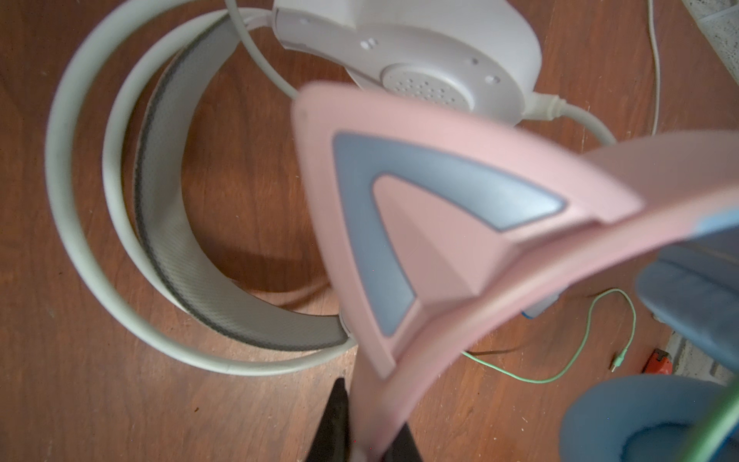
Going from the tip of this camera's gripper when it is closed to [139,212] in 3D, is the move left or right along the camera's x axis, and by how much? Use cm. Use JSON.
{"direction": "left", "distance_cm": 9.3}

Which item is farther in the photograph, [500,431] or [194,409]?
[500,431]

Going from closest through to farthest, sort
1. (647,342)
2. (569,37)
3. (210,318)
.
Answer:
(210,318)
(569,37)
(647,342)

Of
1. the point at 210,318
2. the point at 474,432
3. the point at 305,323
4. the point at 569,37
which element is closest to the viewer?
the point at 210,318

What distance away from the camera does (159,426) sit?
0.167 m

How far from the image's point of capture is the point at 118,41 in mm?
100

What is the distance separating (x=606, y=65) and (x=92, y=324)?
0.491 meters

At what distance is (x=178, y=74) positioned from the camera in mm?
106

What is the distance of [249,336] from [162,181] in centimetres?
8.1

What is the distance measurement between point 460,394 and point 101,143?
0.353 m

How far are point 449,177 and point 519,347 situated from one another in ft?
1.145

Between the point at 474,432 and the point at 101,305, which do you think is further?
the point at 474,432

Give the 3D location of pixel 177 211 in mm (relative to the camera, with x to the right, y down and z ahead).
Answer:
(-94, -12, 131)

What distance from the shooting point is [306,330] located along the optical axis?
15.5 centimetres

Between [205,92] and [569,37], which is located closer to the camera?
[205,92]

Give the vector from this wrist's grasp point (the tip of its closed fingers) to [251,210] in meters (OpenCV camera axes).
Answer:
(-0.070, -0.067, 0.070)

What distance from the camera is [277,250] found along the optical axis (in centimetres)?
17.6

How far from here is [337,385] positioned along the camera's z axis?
0.086m

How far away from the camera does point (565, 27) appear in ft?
0.814

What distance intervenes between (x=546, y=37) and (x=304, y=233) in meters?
0.277

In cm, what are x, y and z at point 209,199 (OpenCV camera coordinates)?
(-9.1, -2.1, 15.4)

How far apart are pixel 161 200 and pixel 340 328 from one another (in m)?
0.112

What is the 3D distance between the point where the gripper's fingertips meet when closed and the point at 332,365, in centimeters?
12.9

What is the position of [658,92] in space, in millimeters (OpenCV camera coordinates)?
(379, -175, 335)

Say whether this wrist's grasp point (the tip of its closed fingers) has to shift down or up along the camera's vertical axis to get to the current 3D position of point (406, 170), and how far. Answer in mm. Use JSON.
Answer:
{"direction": "up", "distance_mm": 63}

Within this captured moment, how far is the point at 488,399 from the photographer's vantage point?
1.025 feet

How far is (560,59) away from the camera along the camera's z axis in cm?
25.4
